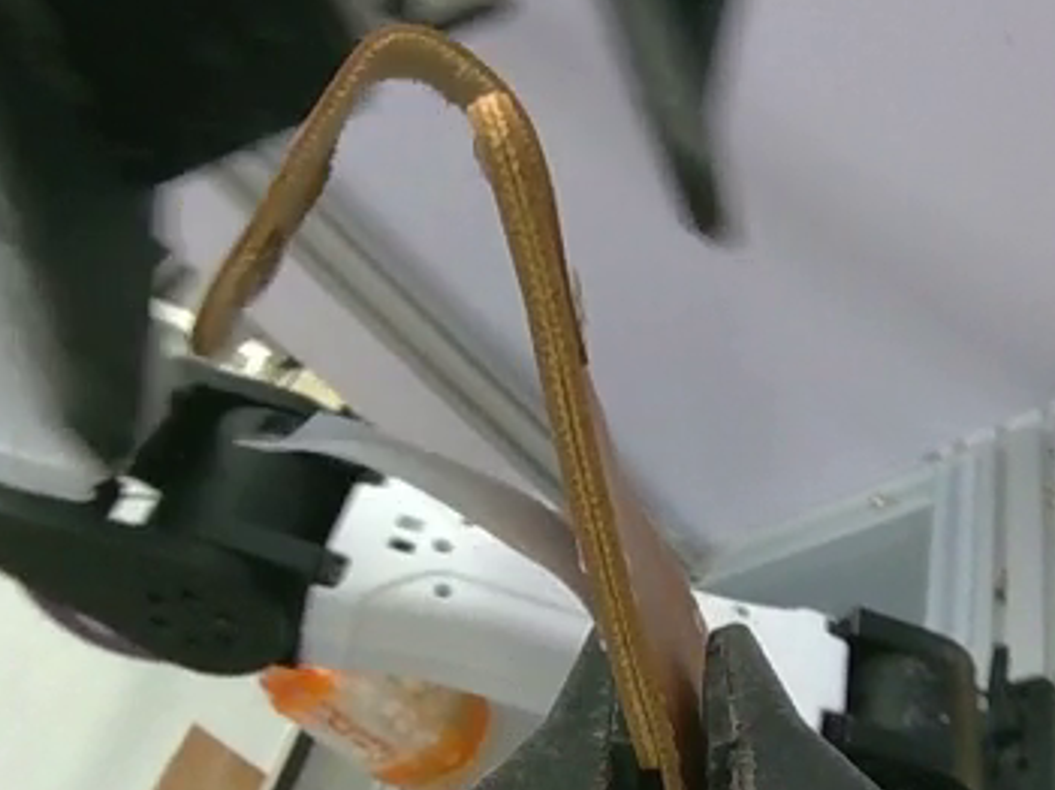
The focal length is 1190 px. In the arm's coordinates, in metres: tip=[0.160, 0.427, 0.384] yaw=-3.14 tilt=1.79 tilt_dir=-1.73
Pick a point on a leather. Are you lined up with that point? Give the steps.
Leather: at (643, 604)
Going straight down, the gripper lands: below the image
Gap right in the image ~ 0.017 m
Gap up in the image ~ -0.030 m, ignoring height (the point only appears above the landing spot because of the viewpoint)
Image right, in the arm's axes = (cos(yaw), sin(yaw)) = (cos(-3.14), sin(-3.14)) = (-1.000, -0.002)
Image up, in the arm's axes = (-sin(yaw), cos(yaw)) = (0.002, -1.000)
Move = gap right * image right + gap up * image up = 0.017 * (-1.000, -0.002) + (-0.030) * (0.002, -1.000) = (-0.017, 0.030) m
New position = tip + move = (0.160, 0.427) + (-0.017, 0.030) = (0.143, 0.457) m
Distance to move = sqrt((-0.017)**2 + 0.030**2) = 0.034 m
Lined up (within 0.02 m)? 0.034 >= 0.02, so no
